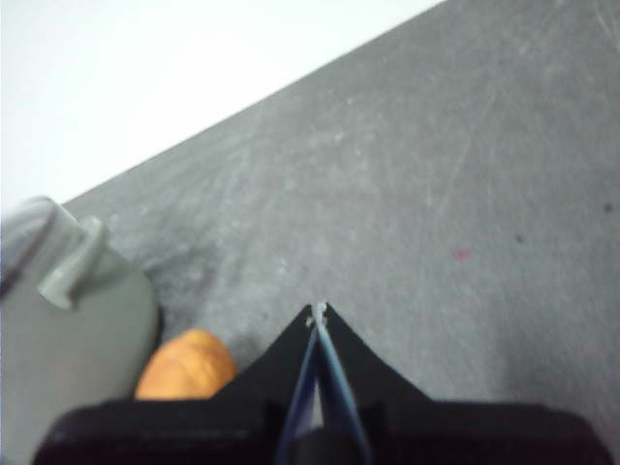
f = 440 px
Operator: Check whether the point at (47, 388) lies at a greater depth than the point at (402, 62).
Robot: no
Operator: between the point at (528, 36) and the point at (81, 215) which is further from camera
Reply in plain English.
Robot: The point at (81, 215) is farther.
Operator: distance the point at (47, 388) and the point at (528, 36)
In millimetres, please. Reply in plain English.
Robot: Roughly 538 mm in a straight line.
